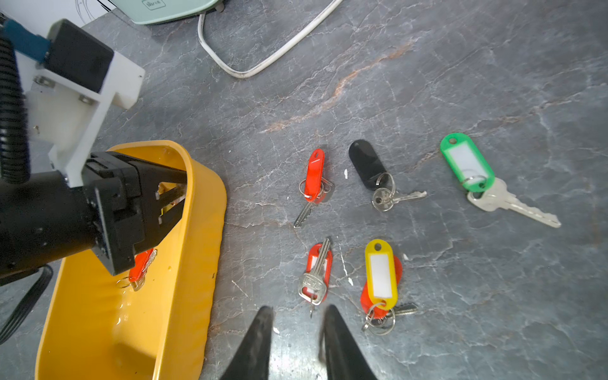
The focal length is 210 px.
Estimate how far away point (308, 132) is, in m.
0.227
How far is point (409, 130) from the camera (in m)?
0.191
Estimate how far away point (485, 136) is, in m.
0.169
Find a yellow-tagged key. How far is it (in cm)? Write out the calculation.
Pixel: (378, 251)
Opposite edges: (367, 275), (395, 273)
Span in the image = √((395 - 367)² + (275 - 273)²) = 28 px
True span ≈ 2.1 cm
Distance = focal length · true span / span in the image = 210 · 2.1 / 28 = 15.8 cm
